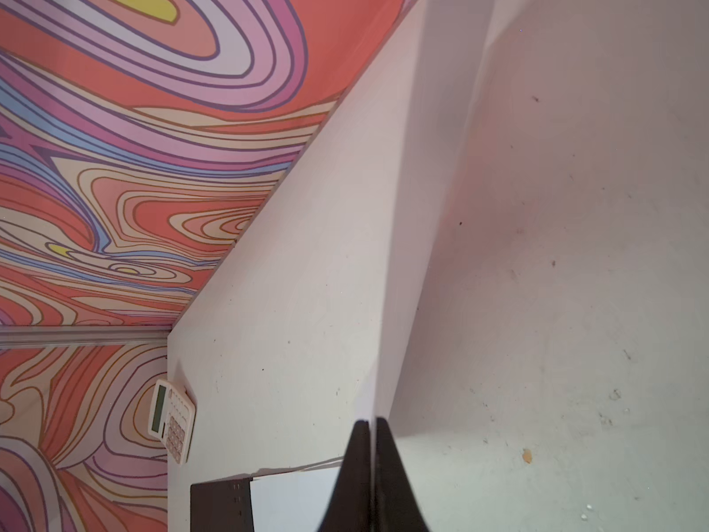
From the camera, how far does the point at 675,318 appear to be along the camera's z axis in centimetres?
14.4

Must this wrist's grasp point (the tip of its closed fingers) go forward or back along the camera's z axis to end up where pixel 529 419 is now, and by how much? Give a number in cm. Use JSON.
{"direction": "forward", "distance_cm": 9.2}

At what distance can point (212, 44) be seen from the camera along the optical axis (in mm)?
335

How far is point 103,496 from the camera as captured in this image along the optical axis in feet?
2.162

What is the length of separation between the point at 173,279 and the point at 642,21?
2.601 feet

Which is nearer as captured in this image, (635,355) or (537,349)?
(635,355)

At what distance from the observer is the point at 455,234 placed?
24.1 cm

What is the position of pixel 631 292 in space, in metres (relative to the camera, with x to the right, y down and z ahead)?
(0.154, 0.014, 0.158)

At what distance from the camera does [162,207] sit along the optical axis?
0.511 metres

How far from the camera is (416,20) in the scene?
0.988 feet

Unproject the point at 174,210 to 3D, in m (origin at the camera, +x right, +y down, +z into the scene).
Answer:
(-0.304, -0.089, 0.521)

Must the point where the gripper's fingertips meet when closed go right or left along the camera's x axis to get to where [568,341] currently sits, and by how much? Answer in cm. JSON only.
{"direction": "right", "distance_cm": 12.8}

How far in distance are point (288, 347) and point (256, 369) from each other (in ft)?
0.291

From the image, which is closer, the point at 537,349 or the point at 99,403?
the point at 537,349

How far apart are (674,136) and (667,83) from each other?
0.097ft

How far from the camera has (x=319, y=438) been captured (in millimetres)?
332

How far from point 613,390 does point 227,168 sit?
1.672 feet

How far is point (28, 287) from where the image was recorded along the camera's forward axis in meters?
0.596

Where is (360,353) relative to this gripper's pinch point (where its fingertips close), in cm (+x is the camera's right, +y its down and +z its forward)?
(0.3, 3.2, 20.8)

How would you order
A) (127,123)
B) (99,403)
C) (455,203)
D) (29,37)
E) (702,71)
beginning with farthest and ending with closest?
1. (99,403)
2. (127,123)
3. (29,37)
4. (455,203)
5. (702,71)

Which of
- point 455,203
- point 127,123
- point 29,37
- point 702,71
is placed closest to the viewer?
point 702,71

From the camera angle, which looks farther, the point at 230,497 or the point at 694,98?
the point at 230,497

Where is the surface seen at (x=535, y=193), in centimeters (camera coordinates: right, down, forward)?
(12.5, -4.7, 20.0)

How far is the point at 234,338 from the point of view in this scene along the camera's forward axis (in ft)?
1.711

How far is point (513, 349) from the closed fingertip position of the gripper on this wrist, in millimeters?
149

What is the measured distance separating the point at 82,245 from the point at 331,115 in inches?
19.30

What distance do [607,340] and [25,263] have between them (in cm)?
81.3
